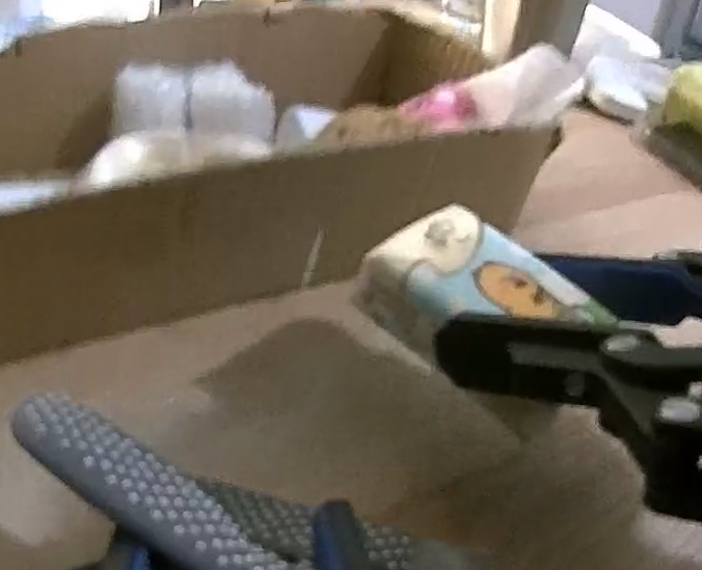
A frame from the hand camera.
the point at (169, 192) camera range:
0.169 m.
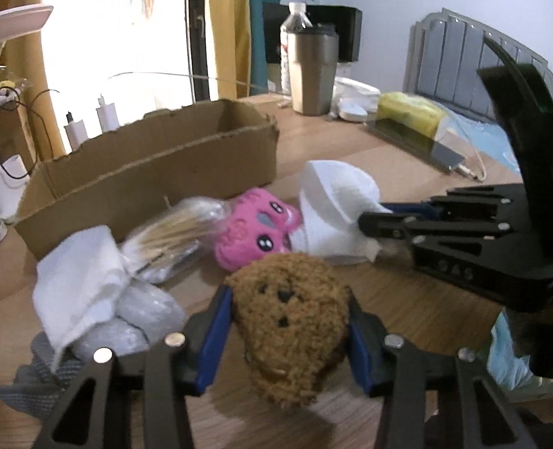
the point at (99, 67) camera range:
1.187 m.
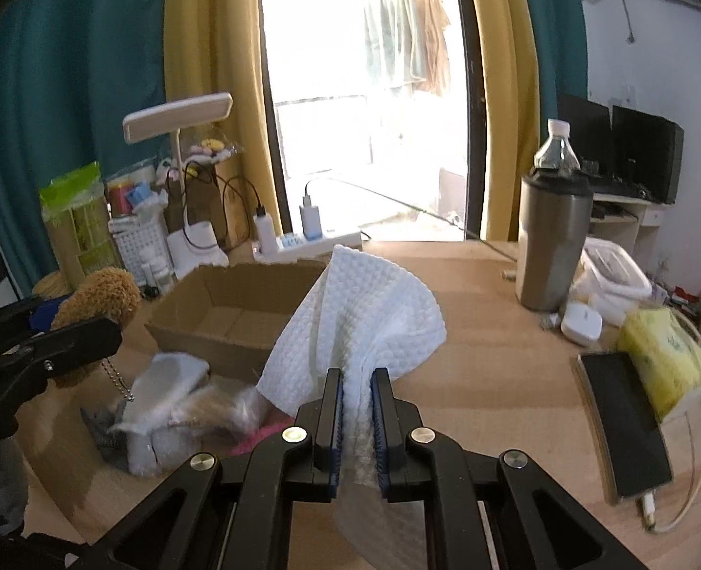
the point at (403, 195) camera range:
1.993 m.
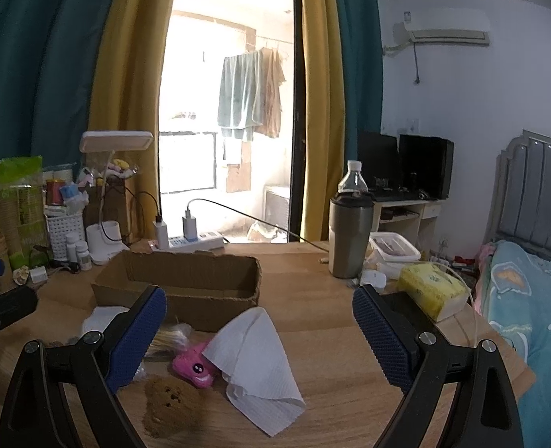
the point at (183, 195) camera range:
2.093 m.
